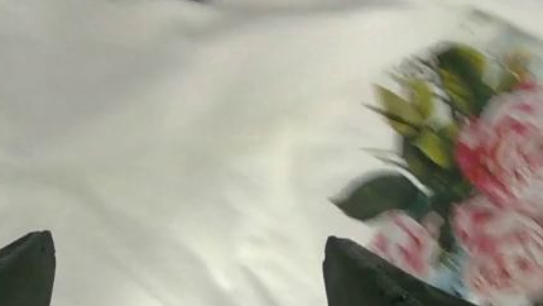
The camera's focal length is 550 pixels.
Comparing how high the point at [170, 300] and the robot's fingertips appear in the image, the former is lower.
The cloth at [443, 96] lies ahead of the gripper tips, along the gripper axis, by 0.149m.
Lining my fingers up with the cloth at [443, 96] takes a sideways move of 0.143m to the right.
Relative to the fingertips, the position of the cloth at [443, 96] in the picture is higher.
